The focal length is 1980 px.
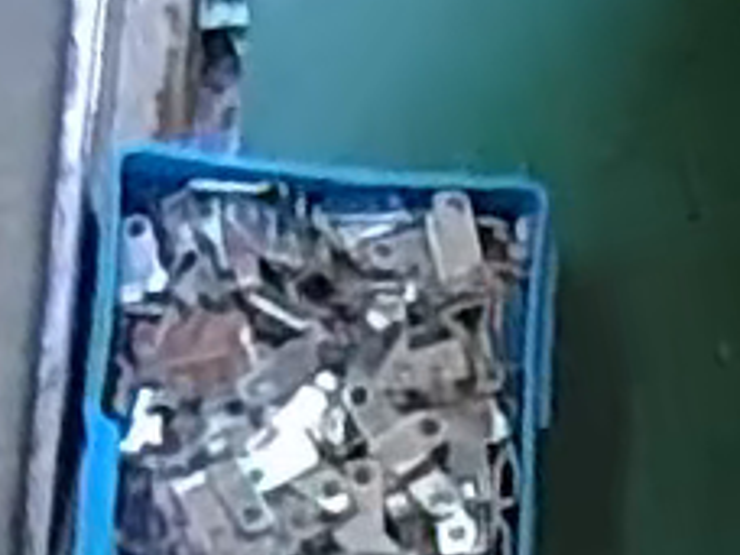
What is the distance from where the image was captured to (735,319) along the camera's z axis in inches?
14.03

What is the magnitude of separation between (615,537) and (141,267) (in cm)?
10.2

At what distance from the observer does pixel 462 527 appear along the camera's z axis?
30.5 cm

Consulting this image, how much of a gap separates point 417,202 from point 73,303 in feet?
0.185

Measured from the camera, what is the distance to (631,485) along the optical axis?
0.356 metres

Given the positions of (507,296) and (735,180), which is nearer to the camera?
(507,296)

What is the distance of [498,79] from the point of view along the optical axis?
36.1 cm

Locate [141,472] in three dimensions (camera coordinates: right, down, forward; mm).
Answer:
(-35, 30, 305)

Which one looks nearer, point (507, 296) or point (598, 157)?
point (507, 296)

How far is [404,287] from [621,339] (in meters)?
0.060

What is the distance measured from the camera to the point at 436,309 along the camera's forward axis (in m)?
0.311

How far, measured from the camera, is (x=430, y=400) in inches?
12.17

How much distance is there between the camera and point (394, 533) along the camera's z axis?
305 millimetres

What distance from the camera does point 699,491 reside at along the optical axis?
0.354 m

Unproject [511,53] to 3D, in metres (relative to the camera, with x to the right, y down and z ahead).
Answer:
(0.025, -0.040, 0.361)

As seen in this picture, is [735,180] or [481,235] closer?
[481,235]

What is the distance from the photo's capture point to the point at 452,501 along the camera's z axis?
0.306 metres

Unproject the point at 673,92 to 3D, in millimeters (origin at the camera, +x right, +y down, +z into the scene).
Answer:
(53, -32, 358)

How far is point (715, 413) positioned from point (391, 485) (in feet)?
0.250

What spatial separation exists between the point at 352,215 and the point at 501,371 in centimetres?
3.4

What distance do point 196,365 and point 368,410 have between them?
28 millimetres
